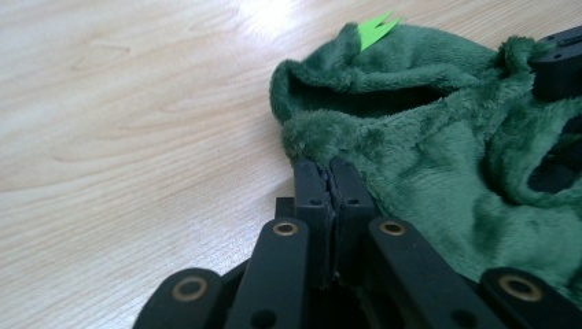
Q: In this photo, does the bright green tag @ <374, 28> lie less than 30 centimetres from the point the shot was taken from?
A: yes
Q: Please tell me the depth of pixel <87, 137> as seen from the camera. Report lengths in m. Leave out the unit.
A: 0.147
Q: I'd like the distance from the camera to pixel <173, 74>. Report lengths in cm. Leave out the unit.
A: 16.9
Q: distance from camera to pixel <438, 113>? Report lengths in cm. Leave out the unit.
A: 12.1
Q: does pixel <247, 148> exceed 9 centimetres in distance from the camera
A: yes
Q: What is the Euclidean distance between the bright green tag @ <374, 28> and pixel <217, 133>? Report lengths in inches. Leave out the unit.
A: 4.1
